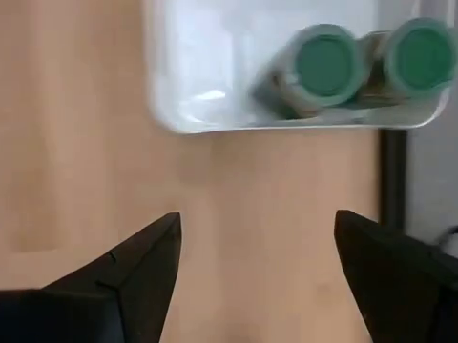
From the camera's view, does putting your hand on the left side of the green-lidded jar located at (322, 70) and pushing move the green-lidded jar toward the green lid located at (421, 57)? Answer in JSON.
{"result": "yes"}
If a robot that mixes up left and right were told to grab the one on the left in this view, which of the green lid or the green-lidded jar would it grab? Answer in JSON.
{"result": "the green lid"}
